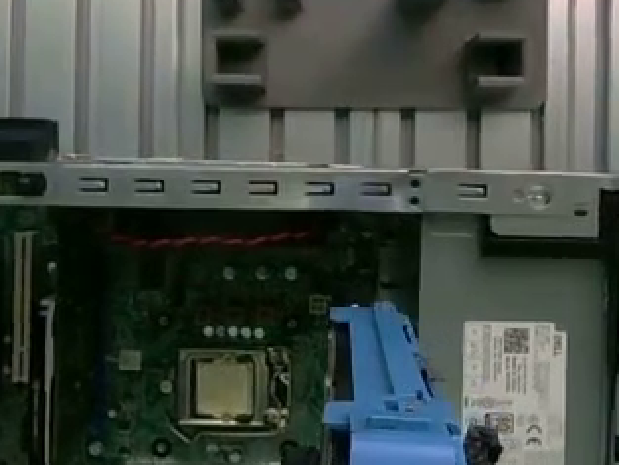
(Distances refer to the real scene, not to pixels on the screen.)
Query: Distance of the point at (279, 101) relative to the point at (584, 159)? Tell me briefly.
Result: Best guess: 7.4 inches.
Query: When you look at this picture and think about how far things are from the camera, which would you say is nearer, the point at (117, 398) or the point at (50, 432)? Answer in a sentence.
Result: The nearer one is the point at (50, 432).
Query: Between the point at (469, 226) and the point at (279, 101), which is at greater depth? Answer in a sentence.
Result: I think the point at (279, 101).
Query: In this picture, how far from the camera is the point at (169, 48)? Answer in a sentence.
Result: Its depth is about 18.5 inches.
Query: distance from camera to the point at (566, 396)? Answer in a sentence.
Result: The point at (566, 396) sits about 12.7 inches away.
